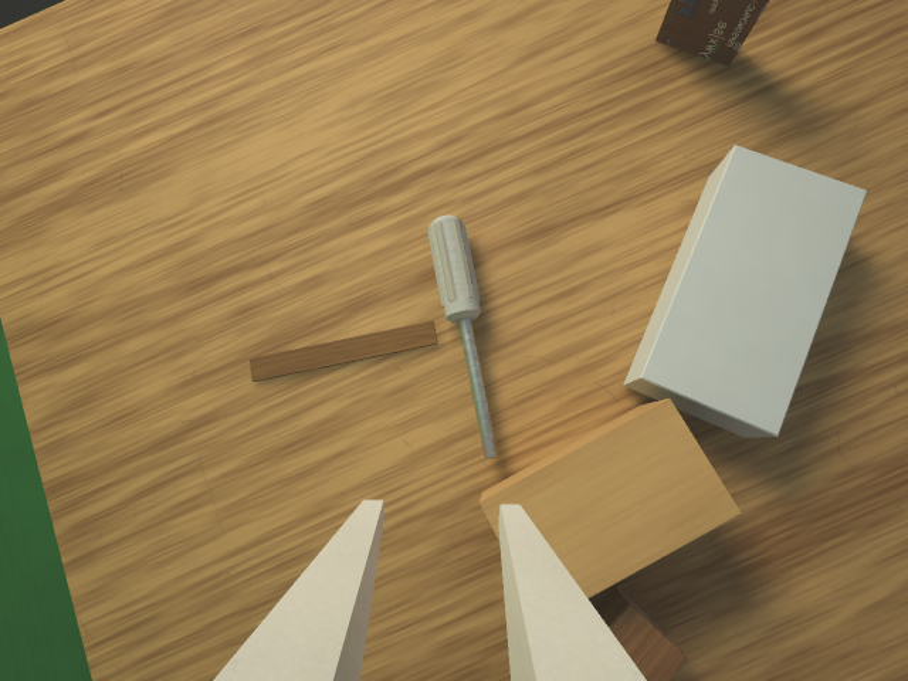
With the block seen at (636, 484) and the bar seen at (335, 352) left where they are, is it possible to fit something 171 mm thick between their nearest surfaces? Nope.
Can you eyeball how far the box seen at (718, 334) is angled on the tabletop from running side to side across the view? Approximately 65°.
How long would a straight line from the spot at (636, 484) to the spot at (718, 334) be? Approximately 88 mm.
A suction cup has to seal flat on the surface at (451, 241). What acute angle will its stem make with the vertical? Approximately 8°.
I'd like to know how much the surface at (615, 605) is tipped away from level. Approximately 90°.
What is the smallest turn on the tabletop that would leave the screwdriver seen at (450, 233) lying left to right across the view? Approximately 79°.
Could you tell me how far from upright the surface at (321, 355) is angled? Approximately 90°.
